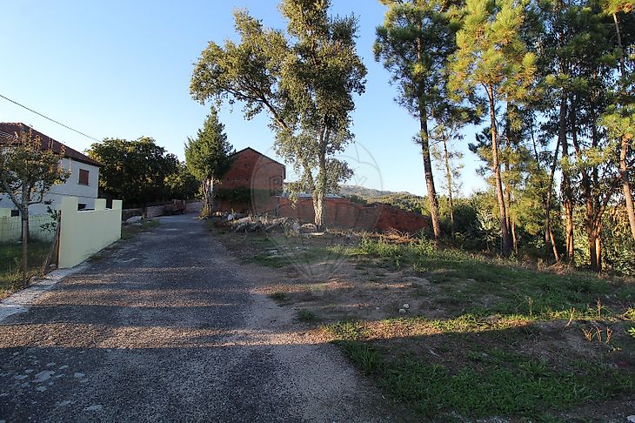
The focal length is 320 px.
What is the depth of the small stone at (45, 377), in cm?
305.1
